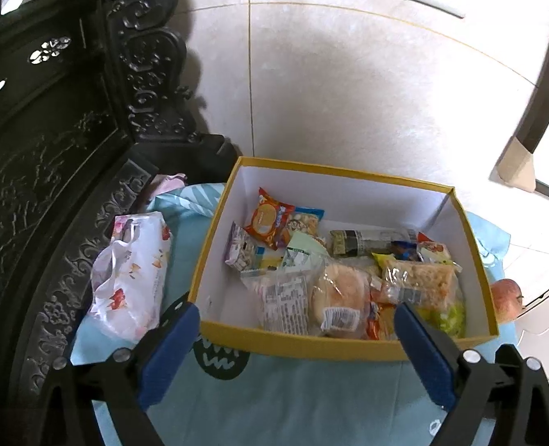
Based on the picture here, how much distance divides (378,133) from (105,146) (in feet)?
1.492

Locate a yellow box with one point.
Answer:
(296, 343)

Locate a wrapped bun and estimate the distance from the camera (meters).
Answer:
(342, 296), 0.223 meters

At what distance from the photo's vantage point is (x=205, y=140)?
1.253 ft

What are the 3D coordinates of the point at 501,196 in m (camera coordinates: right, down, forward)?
(0.488, -0.067, 0.379)

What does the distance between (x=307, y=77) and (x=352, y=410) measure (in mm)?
465

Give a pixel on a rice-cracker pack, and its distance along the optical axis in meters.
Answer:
(418, 280), 0.222 meters

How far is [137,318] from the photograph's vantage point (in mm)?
278

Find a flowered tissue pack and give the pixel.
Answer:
[132, 275]

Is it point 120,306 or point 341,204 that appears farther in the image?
point 341,204

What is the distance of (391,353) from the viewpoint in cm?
21.4

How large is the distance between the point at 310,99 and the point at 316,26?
0.405ft

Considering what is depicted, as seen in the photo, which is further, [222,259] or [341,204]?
[341,204]

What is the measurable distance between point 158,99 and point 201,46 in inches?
4.33

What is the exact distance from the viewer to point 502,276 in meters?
0.333

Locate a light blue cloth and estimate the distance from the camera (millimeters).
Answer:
(296,419), 231 millimeters

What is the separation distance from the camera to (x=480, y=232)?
1.233 ft

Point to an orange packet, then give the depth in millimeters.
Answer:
(267, 218), 369 millimeters

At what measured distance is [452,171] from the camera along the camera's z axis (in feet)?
1.262

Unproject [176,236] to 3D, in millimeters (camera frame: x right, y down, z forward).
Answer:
(-163, 20, 395)

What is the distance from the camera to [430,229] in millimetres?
365

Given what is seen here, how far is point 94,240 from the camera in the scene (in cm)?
30.6
